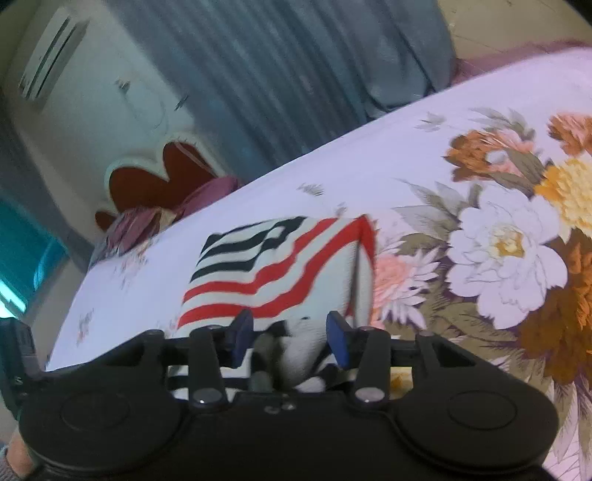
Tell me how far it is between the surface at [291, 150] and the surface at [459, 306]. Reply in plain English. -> Measured in 3D, the distance from the surface at [291, 150] to the surface at [459, 306] is 146.0 cm.
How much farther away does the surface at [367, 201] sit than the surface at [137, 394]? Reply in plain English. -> The range offset of the surface at [367, 201] beyond the surface at [137, 394] is 27.9 cm.
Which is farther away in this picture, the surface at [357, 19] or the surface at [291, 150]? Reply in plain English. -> Comparing how far the surface at [357, 19] and the surface at [291, 150] are from the camera, the farther is the surface at [291, 150].
